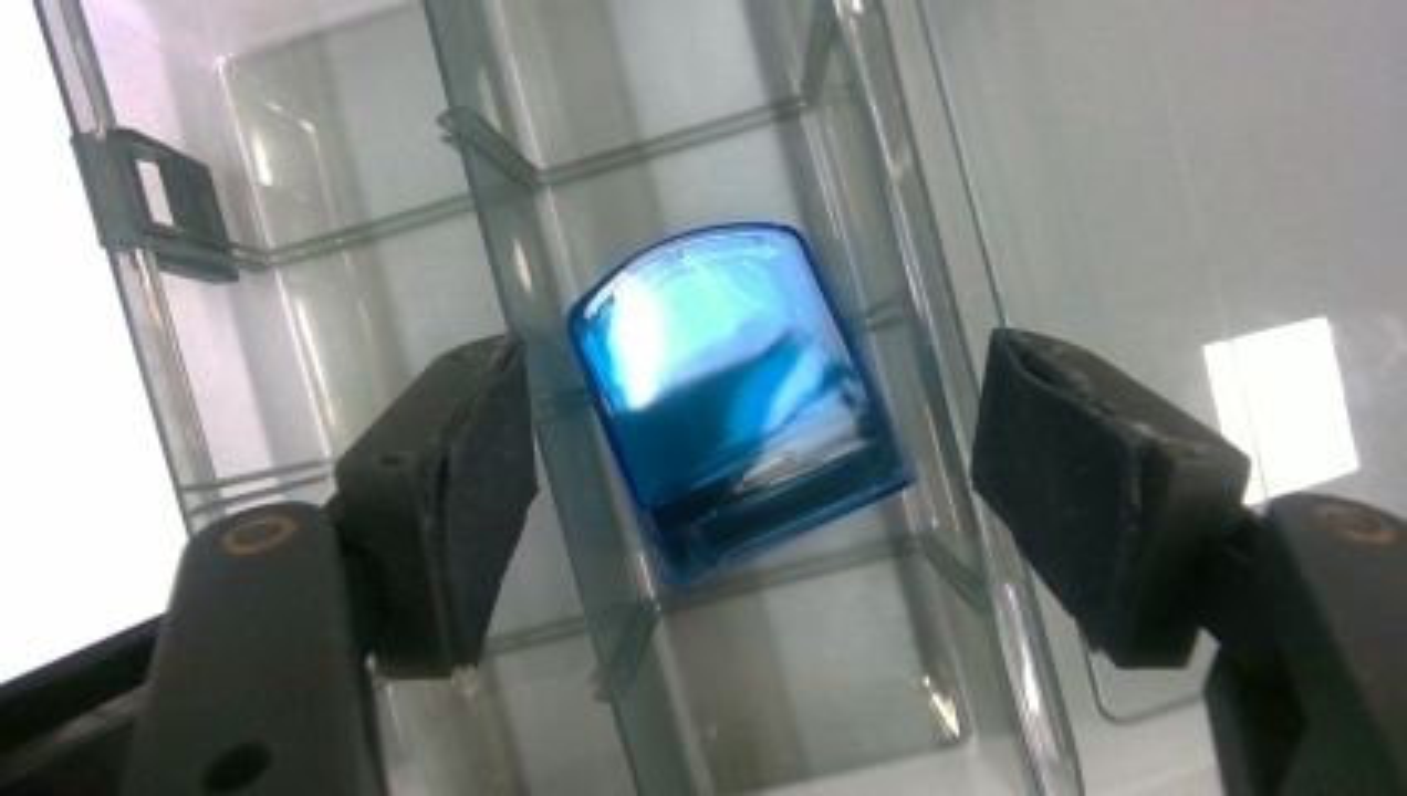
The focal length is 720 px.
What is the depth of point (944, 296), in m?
0.128
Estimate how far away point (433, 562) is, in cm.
6.9
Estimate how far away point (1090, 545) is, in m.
0.079
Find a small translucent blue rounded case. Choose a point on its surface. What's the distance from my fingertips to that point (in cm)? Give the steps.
Where the fingertips would meet: pixel (759, 439), depth ≈ 11.2 cm
Small translucent blue rounded case: pixel (738, 399), depth ≈ 13.5 cm
Forward = object depth - fingertip depth = 13.5 - 11.2 = 2.3 cm
Right of the fingertips ≈ -0.2 cm
Down from the fingertips ≈ -0.6 cm
Total distance = √(forward² + right² + down²) = √(2.3² + (-0.2)² + (-0.6)²) = 2.4 cm
